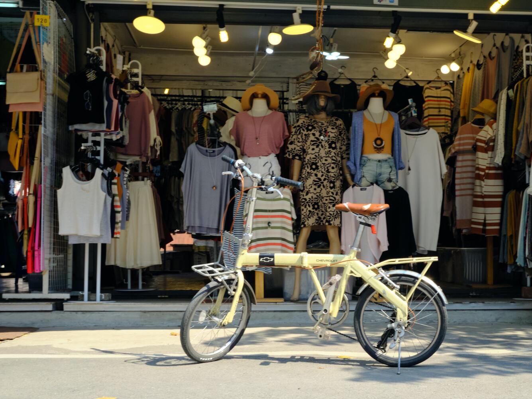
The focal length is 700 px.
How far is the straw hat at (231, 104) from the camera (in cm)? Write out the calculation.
Endpoints: (222, 100), (241, 111)
Real span ≈ 28.9 cm
Span in pixels = √((241 − 222)² + (111 − 100)²) = 22 px
Depth = focal length × real span / span in pixels = 700 × 28.9 / 22 = 919.5 cm
